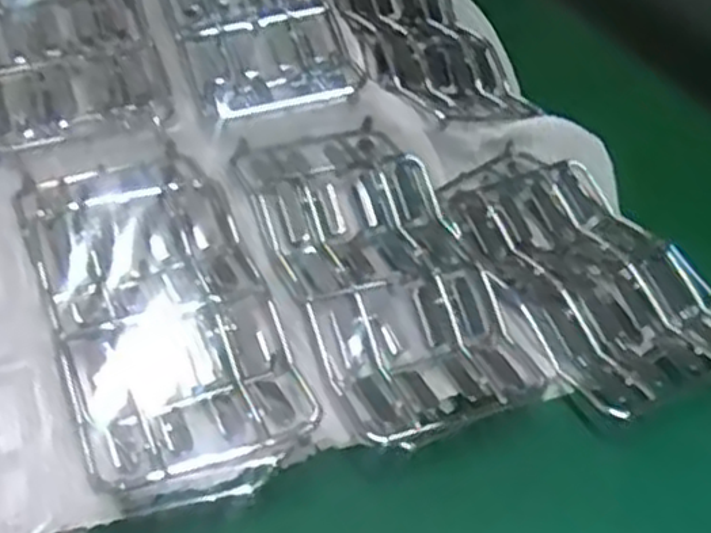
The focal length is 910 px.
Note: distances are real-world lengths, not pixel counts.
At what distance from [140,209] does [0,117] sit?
14.0 centimetres

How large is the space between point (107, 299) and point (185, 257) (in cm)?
3.9

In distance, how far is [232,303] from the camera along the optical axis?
0.384 m

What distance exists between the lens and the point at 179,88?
509 mm

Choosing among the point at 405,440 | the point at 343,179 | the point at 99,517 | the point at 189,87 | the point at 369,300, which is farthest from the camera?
the point at 189,87

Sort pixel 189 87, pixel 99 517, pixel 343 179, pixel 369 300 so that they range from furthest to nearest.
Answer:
pixel 189 87 → pixel 343 179 → pixel 369 300 → pixel 99 517

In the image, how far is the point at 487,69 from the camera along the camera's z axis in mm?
567

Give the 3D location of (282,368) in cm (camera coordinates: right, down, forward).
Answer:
(-3.0, 4.2, 37.3)

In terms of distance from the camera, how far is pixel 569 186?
0.484 metres

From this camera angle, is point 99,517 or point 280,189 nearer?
point 99,517

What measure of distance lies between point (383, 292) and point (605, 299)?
0.111 m

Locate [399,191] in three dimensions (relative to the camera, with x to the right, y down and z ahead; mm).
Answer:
(22, -37, 452)

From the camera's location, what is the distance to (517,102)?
0.591 m

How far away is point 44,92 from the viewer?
0.512 meters

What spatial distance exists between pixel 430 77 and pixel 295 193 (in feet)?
0.523

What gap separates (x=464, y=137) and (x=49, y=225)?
0.749 feet

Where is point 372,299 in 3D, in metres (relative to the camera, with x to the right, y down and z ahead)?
(0.008, 0.014, 0.401)

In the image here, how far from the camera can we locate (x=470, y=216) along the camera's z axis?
1.542 ft

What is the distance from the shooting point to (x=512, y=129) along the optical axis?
0.519 metres

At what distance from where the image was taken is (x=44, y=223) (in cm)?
42.2

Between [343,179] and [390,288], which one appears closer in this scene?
[390,288]

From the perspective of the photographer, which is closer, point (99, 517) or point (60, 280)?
point (99, 517)

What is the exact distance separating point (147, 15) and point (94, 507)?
0.334 meters
